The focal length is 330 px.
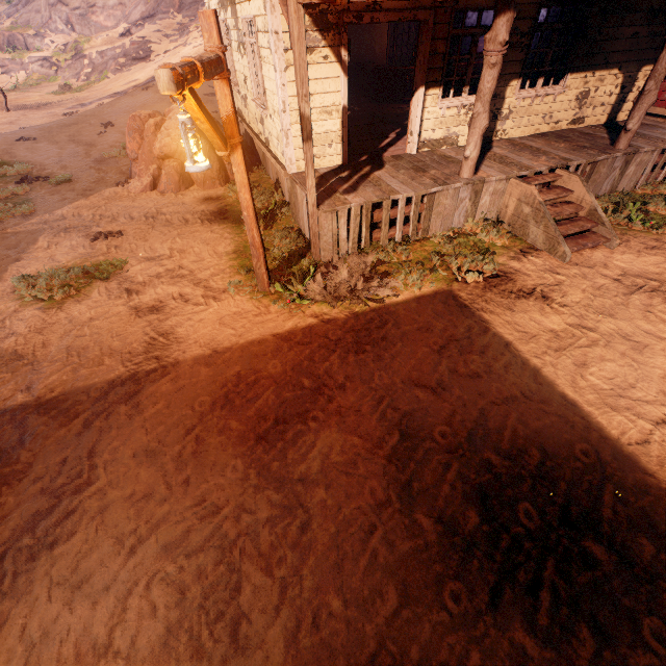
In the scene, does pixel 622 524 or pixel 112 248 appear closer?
pixel 622 524

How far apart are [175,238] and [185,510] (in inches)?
227

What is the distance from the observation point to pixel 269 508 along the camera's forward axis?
3.12m

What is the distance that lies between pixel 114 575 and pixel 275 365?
251 cm

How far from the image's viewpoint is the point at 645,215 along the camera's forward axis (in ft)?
22.3

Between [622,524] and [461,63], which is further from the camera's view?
[461,63]

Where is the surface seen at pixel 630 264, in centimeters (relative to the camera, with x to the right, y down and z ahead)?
(519, -119, 581)

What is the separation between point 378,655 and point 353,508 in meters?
0.99

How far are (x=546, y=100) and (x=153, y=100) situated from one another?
18.0 metres

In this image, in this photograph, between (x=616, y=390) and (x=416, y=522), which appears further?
(x=616, y=390)

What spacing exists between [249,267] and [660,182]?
1019cm

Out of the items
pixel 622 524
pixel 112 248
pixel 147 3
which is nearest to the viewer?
pixel 622 524

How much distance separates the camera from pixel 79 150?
40.5 ft

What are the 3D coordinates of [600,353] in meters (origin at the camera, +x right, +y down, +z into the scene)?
(3.51, 0.27, 4.36)

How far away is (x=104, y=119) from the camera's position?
50.8 ft

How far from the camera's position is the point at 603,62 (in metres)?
7.71

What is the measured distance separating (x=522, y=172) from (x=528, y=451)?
5518 millimetres

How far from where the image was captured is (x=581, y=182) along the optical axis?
6.36 metres

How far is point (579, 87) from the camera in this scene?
791 cm

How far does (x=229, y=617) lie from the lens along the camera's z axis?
8.39 ft

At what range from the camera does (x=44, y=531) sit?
9.93 feet

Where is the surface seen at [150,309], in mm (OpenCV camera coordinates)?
(-2939, -377, 5359)

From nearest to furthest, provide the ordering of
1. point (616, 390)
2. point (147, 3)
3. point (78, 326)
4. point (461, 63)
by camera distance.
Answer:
point (616, 390), point (78, 326), point (461, 63), point (147, 3)
